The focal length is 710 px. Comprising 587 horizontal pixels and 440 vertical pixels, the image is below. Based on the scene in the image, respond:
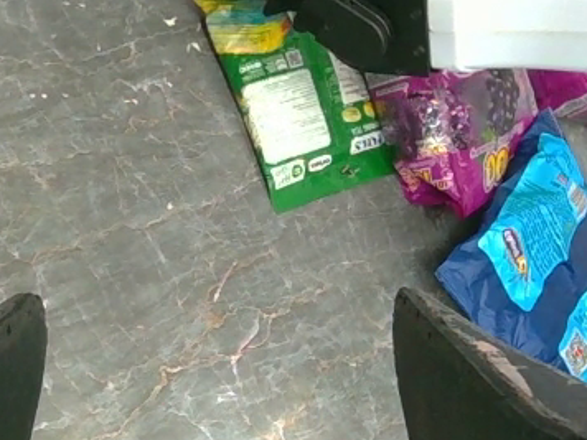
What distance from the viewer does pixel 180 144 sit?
1.546ft

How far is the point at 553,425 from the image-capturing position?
8.2 centimetres

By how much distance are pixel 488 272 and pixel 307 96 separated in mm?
182

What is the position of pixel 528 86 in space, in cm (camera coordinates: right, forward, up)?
(18.5, 58.6, 10.6)

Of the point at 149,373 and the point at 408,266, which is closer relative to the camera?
the point at 149,373

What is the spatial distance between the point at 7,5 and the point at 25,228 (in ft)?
0.485

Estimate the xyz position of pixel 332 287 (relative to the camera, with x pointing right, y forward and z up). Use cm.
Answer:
(2.6, 50.2, -4.7)

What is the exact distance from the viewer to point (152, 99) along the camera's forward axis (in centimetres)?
47.0

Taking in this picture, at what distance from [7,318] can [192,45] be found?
1.341 feet

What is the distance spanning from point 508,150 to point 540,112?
0.062 m

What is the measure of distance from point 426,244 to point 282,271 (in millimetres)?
139

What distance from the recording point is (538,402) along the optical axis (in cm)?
8.9

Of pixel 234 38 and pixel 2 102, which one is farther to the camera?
pixel 234 38

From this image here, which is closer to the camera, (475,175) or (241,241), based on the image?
(241,241)

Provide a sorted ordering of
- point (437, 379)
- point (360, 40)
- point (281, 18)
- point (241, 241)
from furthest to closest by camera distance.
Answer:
point (281, 18), point (241, 241), point (360, 40), point (437, 379)

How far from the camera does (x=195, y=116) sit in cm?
48.6

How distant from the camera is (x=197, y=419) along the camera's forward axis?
0.414 metres

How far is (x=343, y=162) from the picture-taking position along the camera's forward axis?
536 mm

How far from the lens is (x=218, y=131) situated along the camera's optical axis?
0.492 meters

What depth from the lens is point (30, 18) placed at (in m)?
0.439

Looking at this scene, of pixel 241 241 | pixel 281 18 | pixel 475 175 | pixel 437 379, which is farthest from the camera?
pixel 475 175

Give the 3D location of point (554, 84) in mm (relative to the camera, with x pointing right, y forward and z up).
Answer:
(231, 658, 121)

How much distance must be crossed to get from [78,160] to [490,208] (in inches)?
12.17
